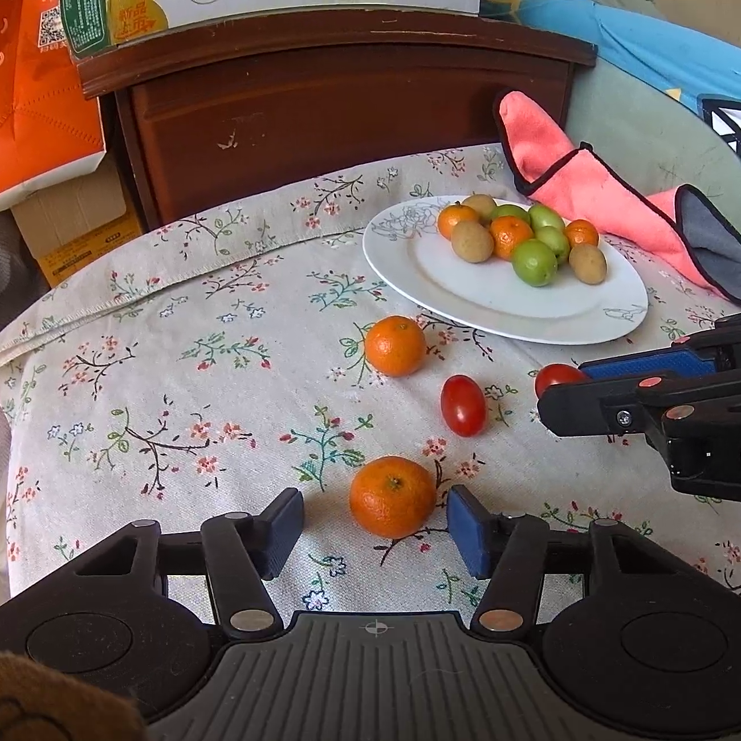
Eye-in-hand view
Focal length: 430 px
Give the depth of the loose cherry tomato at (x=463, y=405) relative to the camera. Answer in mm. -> Depth: 182 millimetres.
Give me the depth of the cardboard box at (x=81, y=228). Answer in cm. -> 33.6 centimetres from the camera.
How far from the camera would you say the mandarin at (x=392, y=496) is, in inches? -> Close to 5.7 inches.
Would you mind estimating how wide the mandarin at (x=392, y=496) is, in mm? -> 30 millimetres wide.
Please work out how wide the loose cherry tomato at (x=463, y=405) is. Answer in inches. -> Close to 0.8 inches.
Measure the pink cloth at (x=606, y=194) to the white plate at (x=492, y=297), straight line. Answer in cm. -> Roughly 22.6 centimetres.
